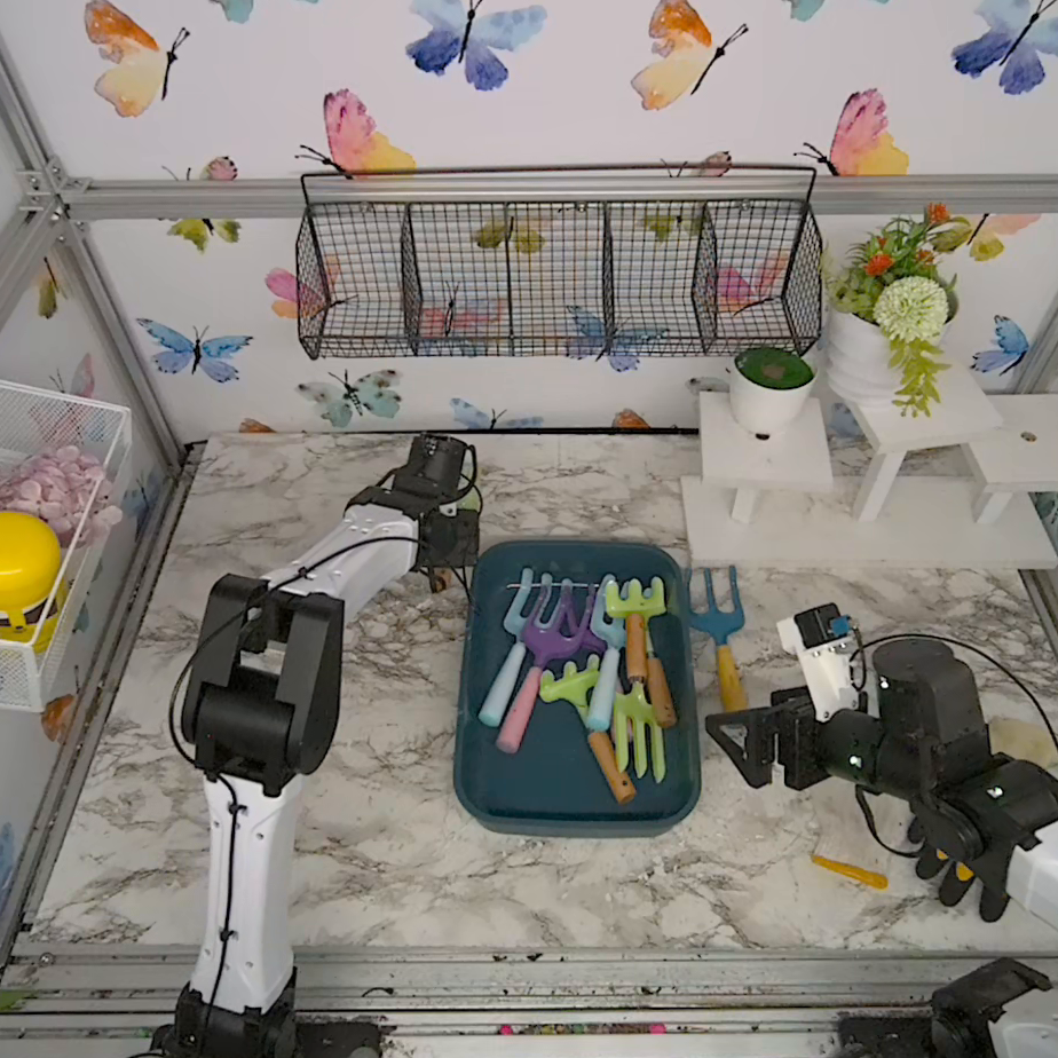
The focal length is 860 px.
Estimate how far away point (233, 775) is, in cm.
60.0
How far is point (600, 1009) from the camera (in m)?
0.81
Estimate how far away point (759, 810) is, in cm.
90.5
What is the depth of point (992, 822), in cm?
56.8
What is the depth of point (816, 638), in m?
0.71
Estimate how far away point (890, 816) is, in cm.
88.7
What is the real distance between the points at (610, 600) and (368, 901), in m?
0.43
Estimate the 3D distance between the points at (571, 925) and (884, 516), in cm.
65.1
